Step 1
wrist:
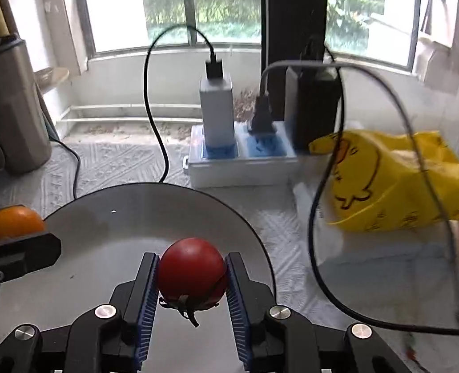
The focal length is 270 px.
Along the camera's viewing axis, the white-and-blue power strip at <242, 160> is 23.1 cm out.
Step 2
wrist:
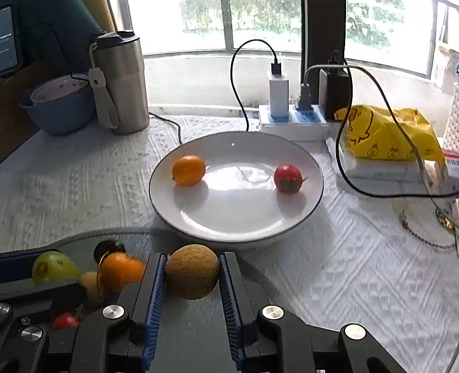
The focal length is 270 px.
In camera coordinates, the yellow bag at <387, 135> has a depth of 27.2 cm.
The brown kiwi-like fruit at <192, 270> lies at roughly 10.9 cm from the camera.
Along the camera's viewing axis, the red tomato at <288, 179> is 26.8 cm out.
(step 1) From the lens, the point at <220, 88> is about 21.5 cm away.
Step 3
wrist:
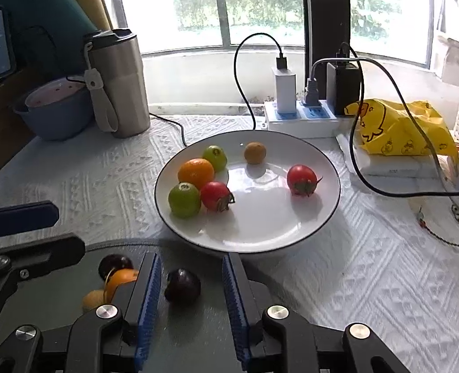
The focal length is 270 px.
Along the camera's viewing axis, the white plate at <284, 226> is 24.0 cm out.
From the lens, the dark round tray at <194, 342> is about 16.7 cm away.
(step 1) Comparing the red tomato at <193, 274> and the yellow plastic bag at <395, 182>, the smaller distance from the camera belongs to the red tomato.
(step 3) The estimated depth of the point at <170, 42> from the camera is 170.6 cm.
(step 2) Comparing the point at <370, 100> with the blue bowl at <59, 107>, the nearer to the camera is the blue bowl at <59, 107>.
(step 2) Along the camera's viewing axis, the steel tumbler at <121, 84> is 36.1 cm out.
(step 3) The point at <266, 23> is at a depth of 154.7 cm.
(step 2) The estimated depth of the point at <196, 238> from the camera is 21.8 cm.
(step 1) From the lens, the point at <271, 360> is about 6.6 cm away.
